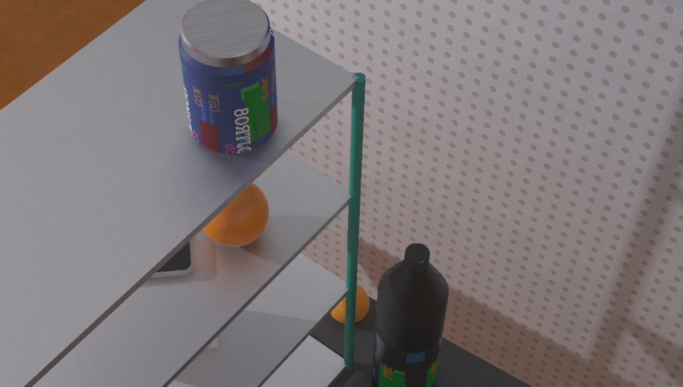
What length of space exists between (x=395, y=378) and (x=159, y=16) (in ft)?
1.914

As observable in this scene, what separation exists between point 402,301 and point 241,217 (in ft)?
0.884

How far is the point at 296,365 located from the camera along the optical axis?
1.635m

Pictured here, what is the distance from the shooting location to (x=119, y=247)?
3.471 ft

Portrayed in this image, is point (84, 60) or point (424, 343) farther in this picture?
point (424, 343)

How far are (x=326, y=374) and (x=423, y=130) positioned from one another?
0.432 meters

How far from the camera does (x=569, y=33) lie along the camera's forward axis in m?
1.523

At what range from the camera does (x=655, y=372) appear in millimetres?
1912

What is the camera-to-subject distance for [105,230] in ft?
3.509

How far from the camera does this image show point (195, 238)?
1301 mm

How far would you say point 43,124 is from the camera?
1.150m

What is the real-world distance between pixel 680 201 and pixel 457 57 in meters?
0.369

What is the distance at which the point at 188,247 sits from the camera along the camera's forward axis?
1.283 meters

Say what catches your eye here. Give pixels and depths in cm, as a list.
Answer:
- jar [229, 75]: 103.9 cm

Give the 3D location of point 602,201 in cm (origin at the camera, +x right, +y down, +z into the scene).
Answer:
(38.0, 1.1, 170.5)

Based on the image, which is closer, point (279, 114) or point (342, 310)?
point (279, 114)

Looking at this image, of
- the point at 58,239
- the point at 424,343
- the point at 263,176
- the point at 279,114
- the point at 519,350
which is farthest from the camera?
the point at 519,350

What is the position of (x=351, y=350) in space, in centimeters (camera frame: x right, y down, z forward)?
(1.4, 21.4, 160.3)
